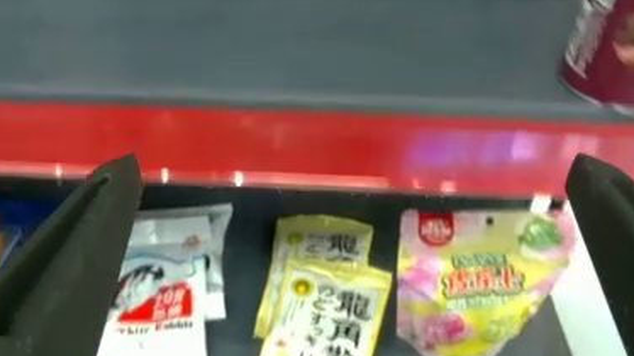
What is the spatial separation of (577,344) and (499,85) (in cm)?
108.7

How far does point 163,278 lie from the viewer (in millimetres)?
670

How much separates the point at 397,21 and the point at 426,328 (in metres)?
0.37

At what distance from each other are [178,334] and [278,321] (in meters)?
0.12

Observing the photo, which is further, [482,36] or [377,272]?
[377,272]

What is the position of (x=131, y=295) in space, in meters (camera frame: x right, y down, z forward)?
(-0.220, 0.142, 0.659)

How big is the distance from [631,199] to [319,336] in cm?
56.2

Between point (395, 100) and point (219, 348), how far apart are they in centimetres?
45.8

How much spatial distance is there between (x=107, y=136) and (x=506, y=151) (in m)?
0.22

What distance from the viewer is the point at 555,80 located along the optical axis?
310mm

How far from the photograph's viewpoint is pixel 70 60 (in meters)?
0.34

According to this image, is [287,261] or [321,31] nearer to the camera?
[321,31]

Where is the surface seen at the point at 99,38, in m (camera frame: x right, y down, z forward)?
(-0.140, -0.090, 0.361)

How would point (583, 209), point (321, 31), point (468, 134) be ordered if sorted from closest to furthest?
point (583, 209)
point (468, 134)
point (321, 31)

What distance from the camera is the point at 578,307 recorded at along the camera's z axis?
126.7 centimetres

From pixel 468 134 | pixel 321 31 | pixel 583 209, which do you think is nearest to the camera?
pixel 583 209

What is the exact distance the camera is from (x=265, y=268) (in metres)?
0.74

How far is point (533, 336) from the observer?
0.68 m

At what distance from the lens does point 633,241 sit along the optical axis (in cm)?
10.2

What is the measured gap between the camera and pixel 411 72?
320mm

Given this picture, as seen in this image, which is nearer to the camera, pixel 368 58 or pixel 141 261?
pixel 368 58

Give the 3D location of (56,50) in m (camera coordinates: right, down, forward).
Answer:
(-0.162, -0.080, 0.349)

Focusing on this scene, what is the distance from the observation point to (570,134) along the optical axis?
0.953 feet
